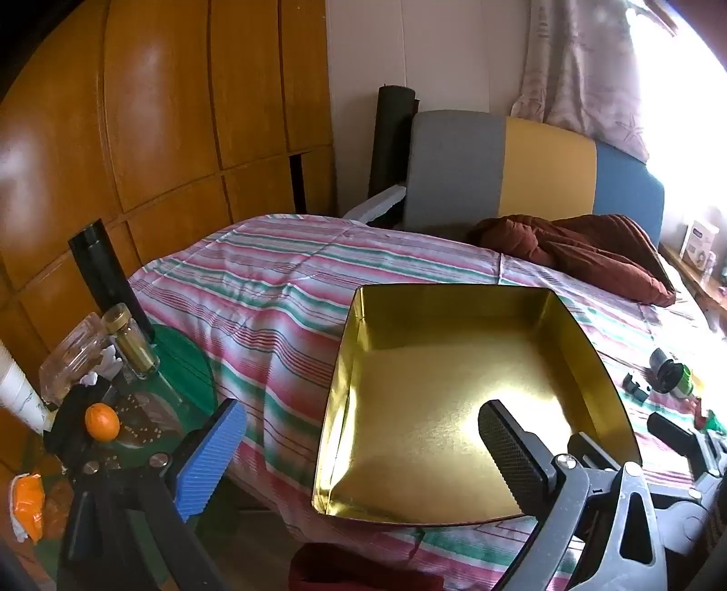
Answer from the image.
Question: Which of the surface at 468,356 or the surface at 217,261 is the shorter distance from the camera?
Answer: the surface at 468,356

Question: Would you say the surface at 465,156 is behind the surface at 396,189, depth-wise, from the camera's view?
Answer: no

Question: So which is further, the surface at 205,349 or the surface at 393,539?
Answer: the surface at 205,349

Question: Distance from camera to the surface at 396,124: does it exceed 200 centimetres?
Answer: no

